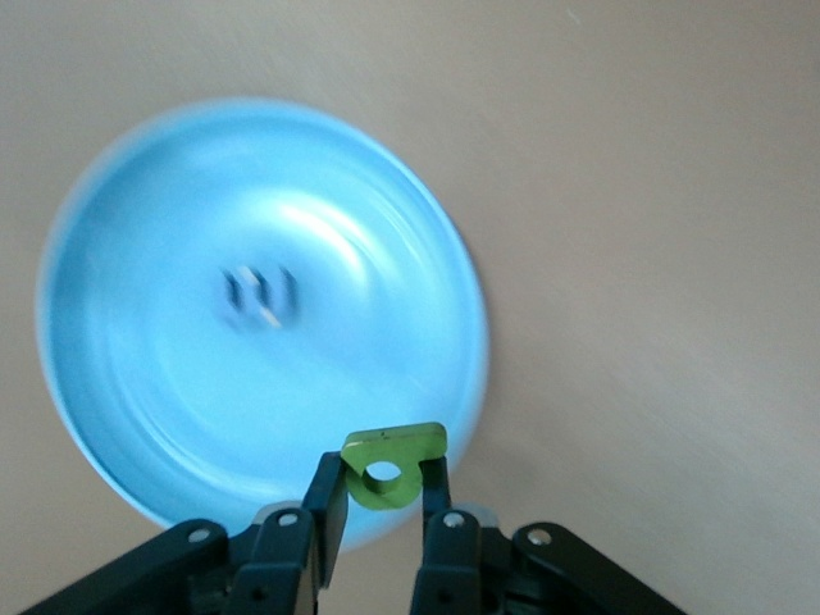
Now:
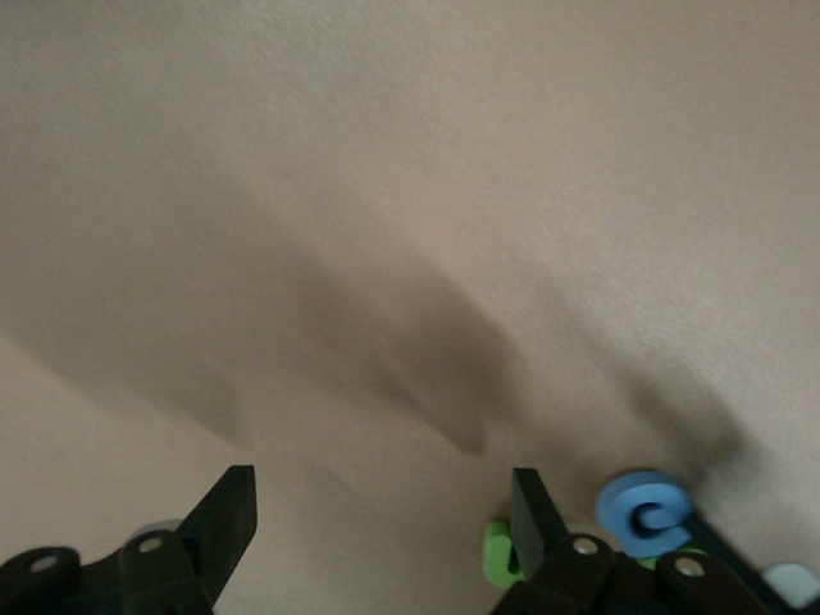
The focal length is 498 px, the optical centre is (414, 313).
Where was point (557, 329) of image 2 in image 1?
out of view
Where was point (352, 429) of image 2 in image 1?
out of view
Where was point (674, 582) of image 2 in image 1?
on the gripper
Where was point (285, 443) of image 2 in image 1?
out of view
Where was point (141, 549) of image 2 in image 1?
on the gripper
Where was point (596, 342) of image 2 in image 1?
out of view
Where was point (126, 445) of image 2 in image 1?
out of view
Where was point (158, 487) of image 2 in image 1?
out of view
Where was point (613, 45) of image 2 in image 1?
[679, 566]
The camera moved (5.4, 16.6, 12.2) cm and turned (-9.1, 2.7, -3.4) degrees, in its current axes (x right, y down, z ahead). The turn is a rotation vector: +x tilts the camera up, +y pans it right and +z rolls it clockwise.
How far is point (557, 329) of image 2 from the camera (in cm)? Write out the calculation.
In image 1: out of view, so can't triangulate
Depth by eye ≈ 16.3 cm
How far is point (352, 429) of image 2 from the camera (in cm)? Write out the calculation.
In image 1: out of view, so can't triangulate
Depth by eye ≈ 17.5 cm
